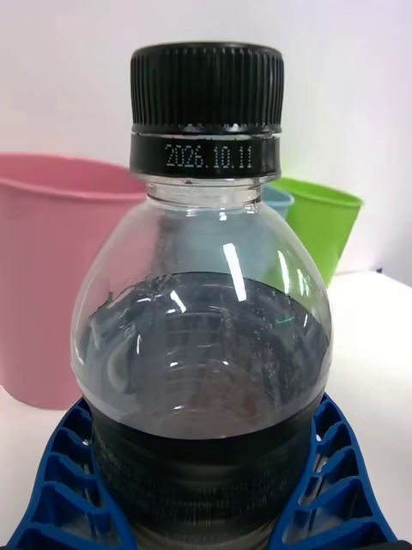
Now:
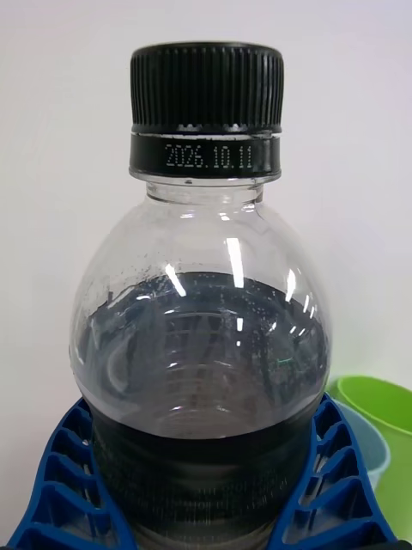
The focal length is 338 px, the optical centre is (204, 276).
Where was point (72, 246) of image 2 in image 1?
out of view
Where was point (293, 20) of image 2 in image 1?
out of view
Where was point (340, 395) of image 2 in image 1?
hidden
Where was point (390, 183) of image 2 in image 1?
out of view
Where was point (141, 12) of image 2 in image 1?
out of view
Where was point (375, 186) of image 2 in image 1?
out of view
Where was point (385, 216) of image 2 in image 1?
out of view
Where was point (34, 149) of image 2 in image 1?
out of view
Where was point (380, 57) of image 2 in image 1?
out of view
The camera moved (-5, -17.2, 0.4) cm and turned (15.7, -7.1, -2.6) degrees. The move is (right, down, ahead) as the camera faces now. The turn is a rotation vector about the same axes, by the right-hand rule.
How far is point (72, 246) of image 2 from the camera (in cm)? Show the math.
Match in image 1: out of view, so can't triangulate
Estimated depth ≈ 34.2 cm
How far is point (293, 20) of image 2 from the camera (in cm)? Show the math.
Match in image 1: out of view, so can't triangulate
Estimated depth ≈ 37.4 cm
